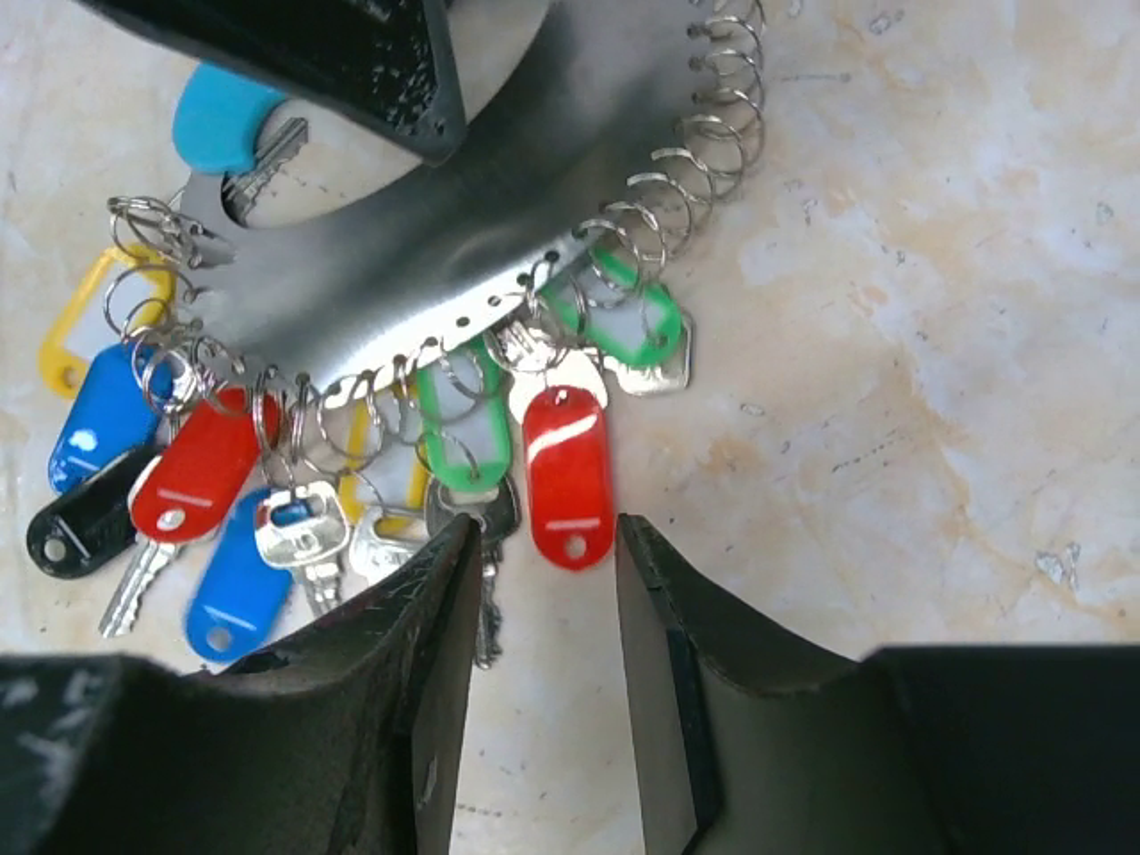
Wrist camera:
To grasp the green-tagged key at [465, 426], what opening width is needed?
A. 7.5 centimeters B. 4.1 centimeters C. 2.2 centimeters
C.

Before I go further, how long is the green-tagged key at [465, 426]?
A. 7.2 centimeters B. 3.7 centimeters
B.

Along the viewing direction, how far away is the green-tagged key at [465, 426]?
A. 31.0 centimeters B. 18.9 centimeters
B.

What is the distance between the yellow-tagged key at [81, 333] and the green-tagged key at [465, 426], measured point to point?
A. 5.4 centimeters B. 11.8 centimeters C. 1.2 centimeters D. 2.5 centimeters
B.

